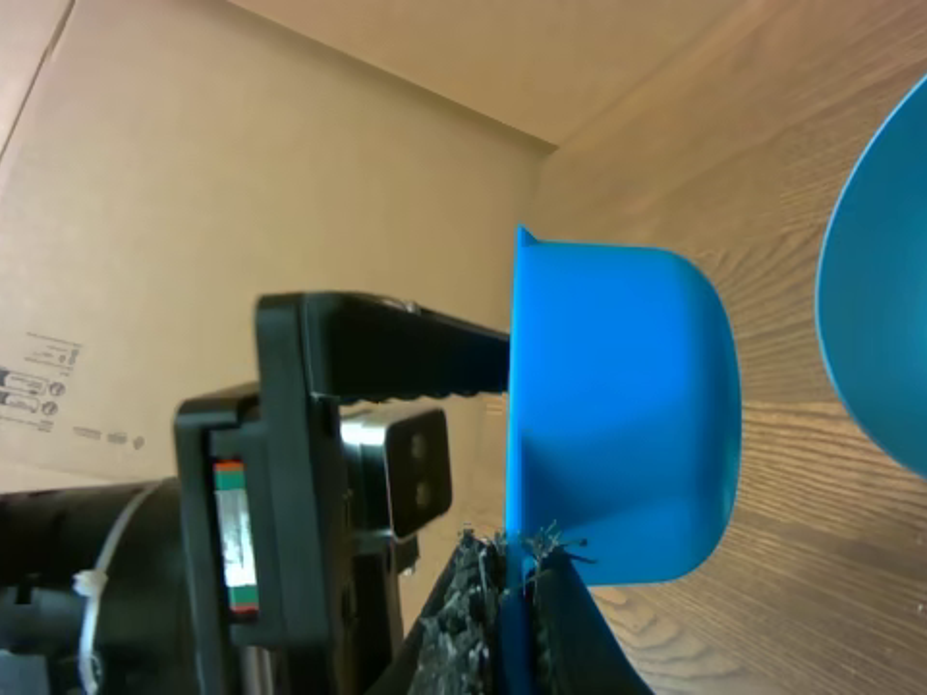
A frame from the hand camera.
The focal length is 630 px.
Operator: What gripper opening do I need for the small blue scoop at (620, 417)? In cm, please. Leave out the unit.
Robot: 4.2
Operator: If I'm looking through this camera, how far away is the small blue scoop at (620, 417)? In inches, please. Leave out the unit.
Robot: 4.2
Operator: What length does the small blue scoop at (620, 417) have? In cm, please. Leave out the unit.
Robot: 6.3
